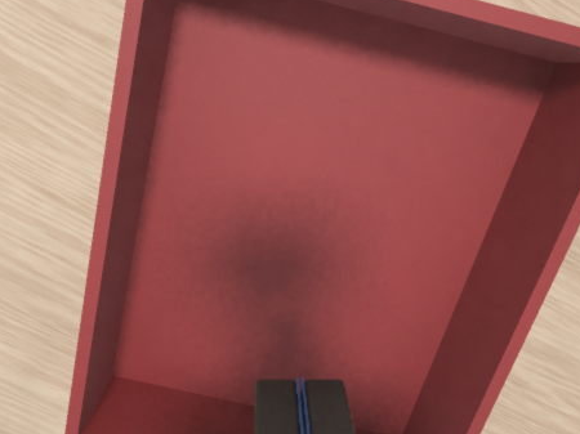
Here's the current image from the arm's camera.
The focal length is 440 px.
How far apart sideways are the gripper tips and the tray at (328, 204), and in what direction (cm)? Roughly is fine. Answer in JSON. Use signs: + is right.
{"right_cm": 2}
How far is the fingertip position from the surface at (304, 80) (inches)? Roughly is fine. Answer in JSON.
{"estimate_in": 5}
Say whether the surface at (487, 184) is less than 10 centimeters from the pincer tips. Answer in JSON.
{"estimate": false}
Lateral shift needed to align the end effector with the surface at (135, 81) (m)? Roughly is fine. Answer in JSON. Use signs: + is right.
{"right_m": -0.06}
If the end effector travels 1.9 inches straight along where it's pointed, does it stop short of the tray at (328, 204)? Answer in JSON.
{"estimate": true}
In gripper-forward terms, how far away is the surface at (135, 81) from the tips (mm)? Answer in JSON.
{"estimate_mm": 74}
